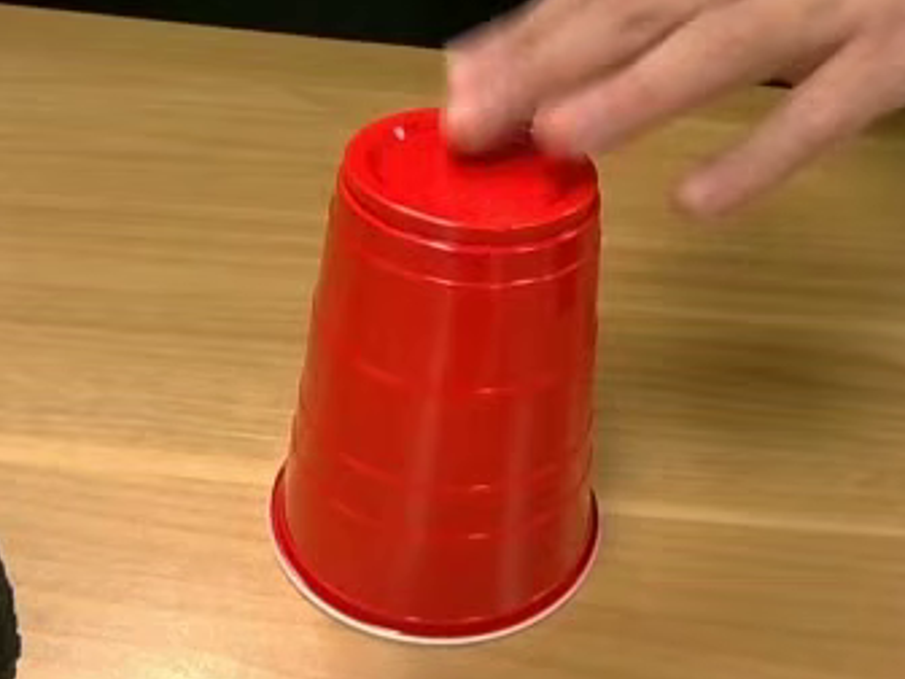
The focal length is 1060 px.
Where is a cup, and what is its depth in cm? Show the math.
Position in the image: (432, 513)
Endpoints: (433, 640), (438, 114)
Size in the image = sqrt((438 - 433)^2 + (640 - 114)^2) = 526 px
Actual size ≈ 13.2 cm
Distance from the camera = focal length * actual size / size in the image = 1060 * 13.2 / 526 = 26.6 cm
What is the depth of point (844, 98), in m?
0.252
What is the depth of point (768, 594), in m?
0.291
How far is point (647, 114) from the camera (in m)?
0.246
